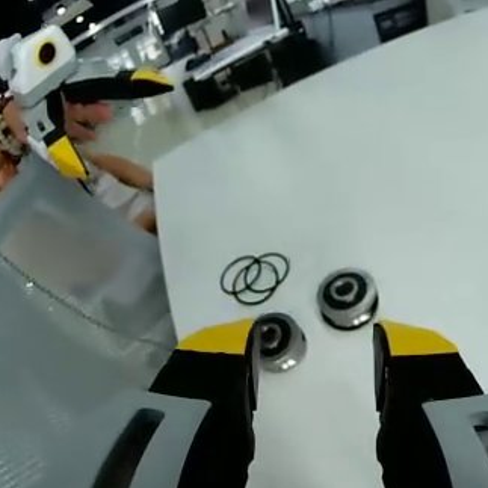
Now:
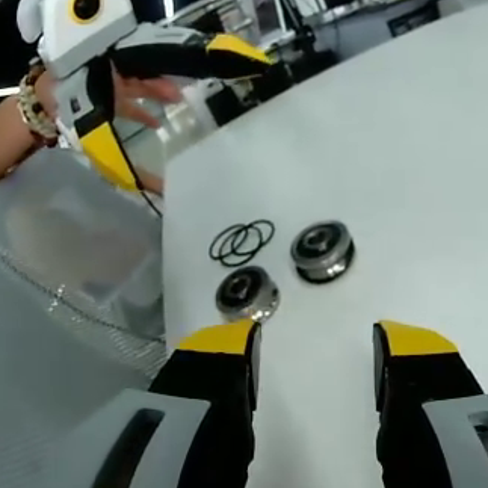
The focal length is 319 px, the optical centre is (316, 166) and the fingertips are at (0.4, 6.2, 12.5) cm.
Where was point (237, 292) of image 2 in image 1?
[268, 341]
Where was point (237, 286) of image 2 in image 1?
[267, 334]
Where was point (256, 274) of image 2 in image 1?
[284, 323]
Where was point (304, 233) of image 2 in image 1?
[329, 281]
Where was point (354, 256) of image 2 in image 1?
[378, 303]
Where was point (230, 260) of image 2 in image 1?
[246, 297]
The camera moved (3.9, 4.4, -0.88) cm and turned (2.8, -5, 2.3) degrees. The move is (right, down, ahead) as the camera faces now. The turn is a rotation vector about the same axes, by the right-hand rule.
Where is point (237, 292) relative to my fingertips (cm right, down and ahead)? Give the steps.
In image 1: (268, 341)
Lens distortion: too large to triangulate
Estimated depth ≈ 18.9 cm
Right of the camera ≈ -5.0 cm
Down from the camera ≈ 8.1 cm
From the fingertips = (right, down, depth) - fingertips = (-5.0, 8.1, 18.9) - (0.4, 6.2, 12.5) = (-5.4, 1.9, 6.4) cm
Is that point where the fingertips would close? no
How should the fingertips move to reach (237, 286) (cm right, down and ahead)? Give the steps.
In image 1: (267, 334)
Lens distortion: too large to triangulate
Estimated depth ≈ 19.4 cm
Right of the camera ≈ -5.1 cm
Down from the camera ≈ 7.8 cm
From the fingertips = (right, down, depth) - fingertips = (-5.1, 7.8, 19.4) - (0.4, 6.2, 12.5) = (-5.5, 1.6, 6.9) cm
Is that point where the fingertips would close? no
